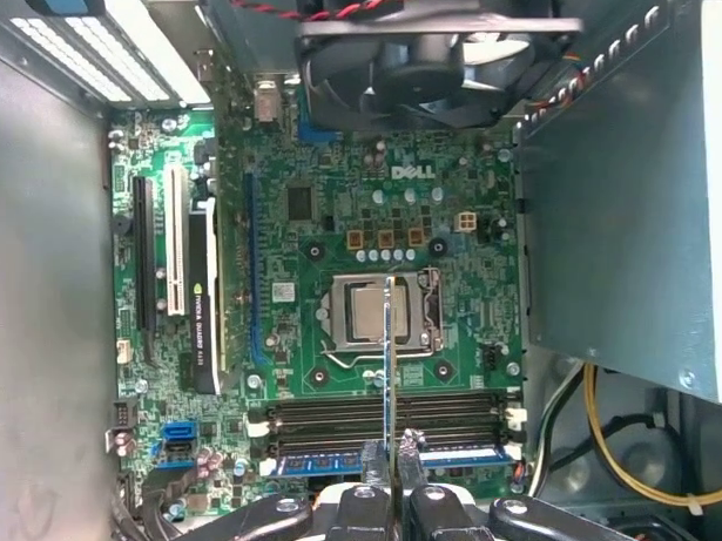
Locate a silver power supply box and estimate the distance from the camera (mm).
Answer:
(621, 202), 195 mm

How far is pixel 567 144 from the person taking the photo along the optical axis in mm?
239

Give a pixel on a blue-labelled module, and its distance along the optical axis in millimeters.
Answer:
[457, 459], 259 millimeters

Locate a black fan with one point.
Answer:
(422, 61)

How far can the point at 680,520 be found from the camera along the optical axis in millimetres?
288

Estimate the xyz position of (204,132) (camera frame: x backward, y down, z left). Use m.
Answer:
(-0.280, -0.083, 0.094)

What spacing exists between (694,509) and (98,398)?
0.314 m

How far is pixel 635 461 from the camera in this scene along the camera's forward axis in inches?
11.75

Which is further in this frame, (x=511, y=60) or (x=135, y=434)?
(x=135, y=434)

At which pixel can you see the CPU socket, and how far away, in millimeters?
[369, 313], 277 millimeters

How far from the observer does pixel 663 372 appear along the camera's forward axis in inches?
6.71

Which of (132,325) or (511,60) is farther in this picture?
(132,325)

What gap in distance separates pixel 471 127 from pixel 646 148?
83mm

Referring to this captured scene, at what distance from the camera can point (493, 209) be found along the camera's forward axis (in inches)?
11.34

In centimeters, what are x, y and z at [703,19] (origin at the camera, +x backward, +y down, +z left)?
(-14.9, -8.0, -11.0)

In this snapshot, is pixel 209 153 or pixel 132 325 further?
pixel 132 325

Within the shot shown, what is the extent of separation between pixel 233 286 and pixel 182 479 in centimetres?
11.3

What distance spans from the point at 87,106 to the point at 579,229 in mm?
273

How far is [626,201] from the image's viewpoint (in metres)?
0.191

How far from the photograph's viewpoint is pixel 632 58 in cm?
18.4

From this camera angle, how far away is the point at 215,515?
0.897 ft
